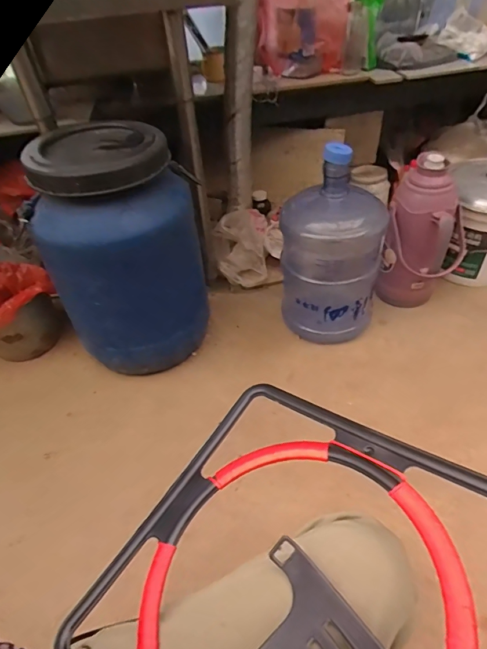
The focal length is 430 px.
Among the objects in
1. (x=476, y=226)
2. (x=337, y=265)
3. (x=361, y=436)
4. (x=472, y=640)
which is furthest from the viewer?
(x=476, y=226)

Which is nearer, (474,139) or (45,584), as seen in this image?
(45,584)

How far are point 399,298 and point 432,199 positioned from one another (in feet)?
0.976

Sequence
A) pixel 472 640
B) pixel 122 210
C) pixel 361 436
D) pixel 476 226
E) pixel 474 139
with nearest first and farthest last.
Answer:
pixel 472 640, pixel 361 436, pixel 122 210, pixel 476 226, pixel 474 139

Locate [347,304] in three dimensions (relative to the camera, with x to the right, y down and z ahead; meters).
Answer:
(0.259, -0.050, 1.063)

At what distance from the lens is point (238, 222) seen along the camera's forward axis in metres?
1.325

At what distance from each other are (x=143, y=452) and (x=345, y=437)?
29.59 inches

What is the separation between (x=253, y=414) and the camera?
0.496 meters

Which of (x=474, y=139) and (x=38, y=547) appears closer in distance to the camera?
(x=38, y=547)

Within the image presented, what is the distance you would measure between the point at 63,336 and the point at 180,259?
507 millimetres

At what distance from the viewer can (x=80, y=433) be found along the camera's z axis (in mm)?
1088

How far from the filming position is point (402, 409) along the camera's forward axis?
101.7cm

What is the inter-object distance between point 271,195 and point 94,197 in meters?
0.847

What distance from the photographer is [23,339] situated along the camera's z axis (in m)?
1.269

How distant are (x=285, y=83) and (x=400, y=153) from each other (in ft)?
1.871

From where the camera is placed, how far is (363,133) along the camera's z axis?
1576mm

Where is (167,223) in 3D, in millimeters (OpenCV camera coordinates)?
(-169, -224, 946)

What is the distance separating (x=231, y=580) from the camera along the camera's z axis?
40.2cm

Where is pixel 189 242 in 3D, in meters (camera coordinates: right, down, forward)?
(-0.130, -0.199, 1.034)

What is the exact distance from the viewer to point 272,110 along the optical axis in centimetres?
130.4

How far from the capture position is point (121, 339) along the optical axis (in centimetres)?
104.9

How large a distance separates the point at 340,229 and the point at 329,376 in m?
0.358
